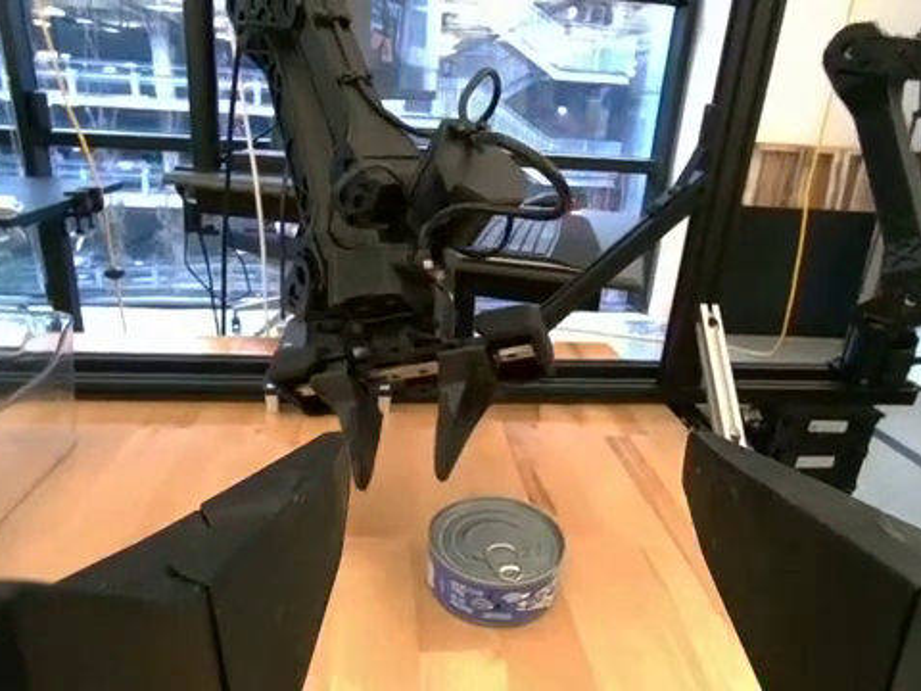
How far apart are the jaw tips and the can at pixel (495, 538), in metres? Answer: Measured from the fingertips, the can at pixel (495, 538) is 0.310 m away.
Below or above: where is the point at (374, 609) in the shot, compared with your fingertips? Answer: In the shot, the point at (374, 609) is below the fingertips.
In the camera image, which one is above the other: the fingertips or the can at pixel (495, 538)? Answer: In the camera image, the fingertips are above the can at pixel (495, 538).
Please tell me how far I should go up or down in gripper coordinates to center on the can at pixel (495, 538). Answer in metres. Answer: The up/down move of the end effector in its own frame that lines it up with the can at pixel (495, 538) is 0.196 m down.
